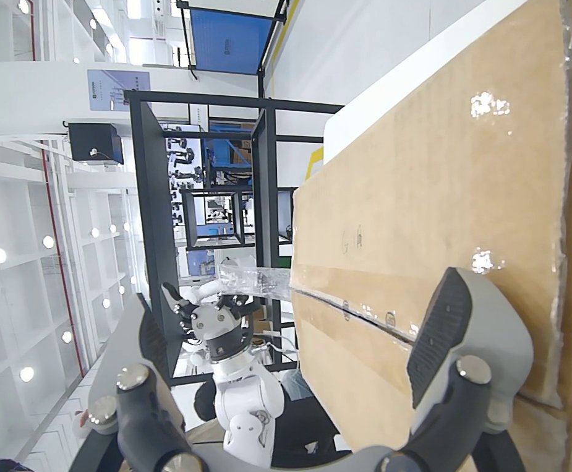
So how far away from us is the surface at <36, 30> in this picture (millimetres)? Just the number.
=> 3629
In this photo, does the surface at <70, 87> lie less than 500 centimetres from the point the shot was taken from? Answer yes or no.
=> yes
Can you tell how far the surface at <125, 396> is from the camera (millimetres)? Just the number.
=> 70
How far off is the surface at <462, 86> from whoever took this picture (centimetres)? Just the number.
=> 10.9
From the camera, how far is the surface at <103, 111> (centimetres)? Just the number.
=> 305.3
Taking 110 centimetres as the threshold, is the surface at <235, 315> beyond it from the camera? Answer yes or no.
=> no
